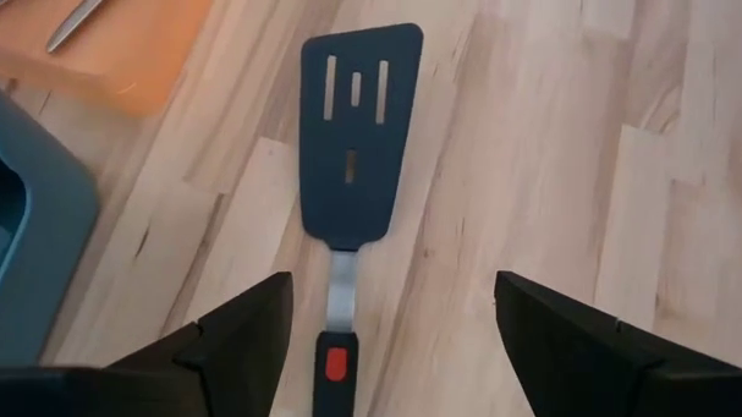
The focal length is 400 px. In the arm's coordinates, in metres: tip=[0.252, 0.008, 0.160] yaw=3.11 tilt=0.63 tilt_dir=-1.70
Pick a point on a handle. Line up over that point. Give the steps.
Handle: at (336, 344)
Spot straight below the gripper: (359, 319)
Error right in the image ≈ -0.016 m
Error up in the image ≈ -0.015 m
Image right, in the arm's axes = (cos(yaw), sin(yaw)) = (cos(3.11), sin(3.11)) = (-1.000, 0.032)
Image up, in the arm's axes = (-sin(yaw), cos(yaw)) = (-0.032, -1.000)
Move = error right × image right + error up × image up = -0.016 × (-1.000, 0.032) + (-0.015) × (-0.032, -1.000) = (0.016, 0.014) m
New position = tip + move = (0.252, 0.008) + (0.016, 0.014) = (0.268, 0.022) m
Distance to move = √(0.016² + 0.014²) = 0.021 m
Lined up to begin with (within 0.02 m)? 0.021 ≥ 0.02, so no
